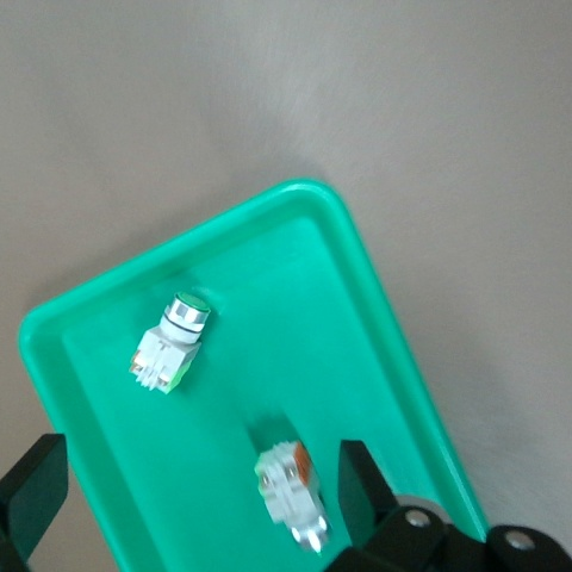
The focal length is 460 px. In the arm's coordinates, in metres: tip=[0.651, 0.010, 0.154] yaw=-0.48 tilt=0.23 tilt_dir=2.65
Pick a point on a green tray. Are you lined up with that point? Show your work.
Green tray: pixel (304, 356)
Going straight down, the gripper lands at: (269, 362)
Offset right in the image ≈ 0.024 m
Offset up in the image ≈ 0.004 m
Image right, in the arm's axes = (cos(yaw), sin(yaw)) = (cos(-0.48), sin(-0.48)) = (0.887, -0.462)
Image up, in the arm's axes = (-sin(yaw), cos(yaw)) = (0.462, 0.887)
Move = offset right · image right + offset up · image up = 0.024 · (0.887, -0.462) + 0.004 · (0.462, 0.887) = (0.023, -0.008) m
New position = tip + move = (0.651, 0.010) + (0.023, -0.008) = (0.674, 0.002) m
Length of the move = √(0.023² + (-0.008)²) = 0.024 m
Lined up (within 0.02 m)? 0.024 ≥ 0.02, so no
